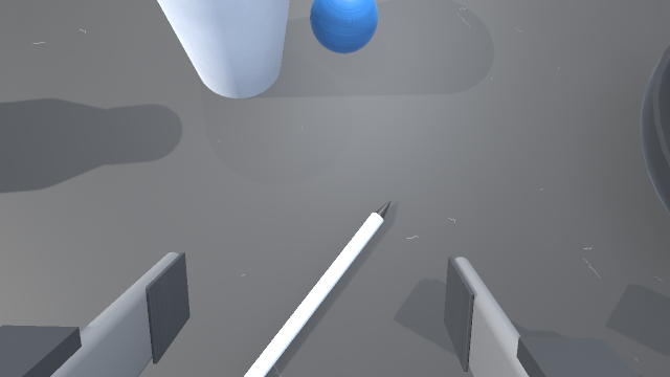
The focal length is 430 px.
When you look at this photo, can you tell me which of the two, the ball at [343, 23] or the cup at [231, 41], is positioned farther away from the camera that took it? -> The ball
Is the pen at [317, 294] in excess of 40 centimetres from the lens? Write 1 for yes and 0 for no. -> 0
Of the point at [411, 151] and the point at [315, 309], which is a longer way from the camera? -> The point at [411, 151]
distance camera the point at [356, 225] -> Roughly 22.6 centimetres
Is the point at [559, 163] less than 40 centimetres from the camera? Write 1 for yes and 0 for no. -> 1
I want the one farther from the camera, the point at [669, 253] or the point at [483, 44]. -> The point at [483, 44]
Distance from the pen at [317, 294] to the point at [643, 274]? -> Roughly 17.5 centimetres
